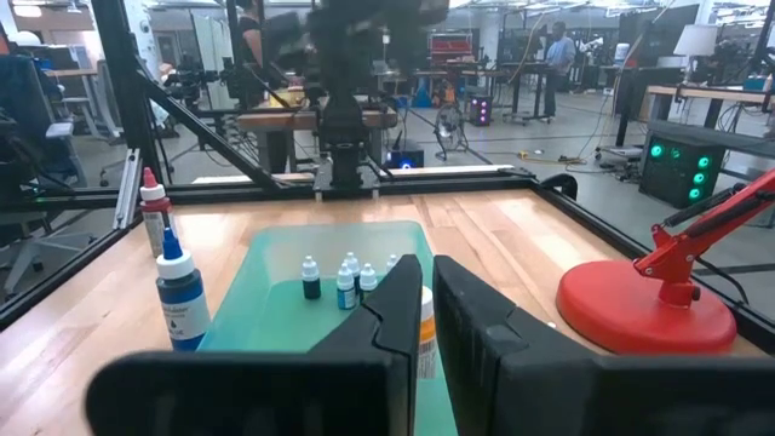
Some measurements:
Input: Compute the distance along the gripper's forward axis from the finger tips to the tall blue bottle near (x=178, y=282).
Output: Something like 15.0 centimetres.
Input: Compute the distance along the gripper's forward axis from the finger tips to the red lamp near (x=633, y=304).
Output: Something like 22.4 centimetres.
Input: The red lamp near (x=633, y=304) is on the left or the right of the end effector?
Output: Right, I think.
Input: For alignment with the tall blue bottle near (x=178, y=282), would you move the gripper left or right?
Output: My answer: left.
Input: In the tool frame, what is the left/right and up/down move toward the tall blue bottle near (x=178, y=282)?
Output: The gripper should go 16.1 centimetres to the left and 8.6 centimetres down.
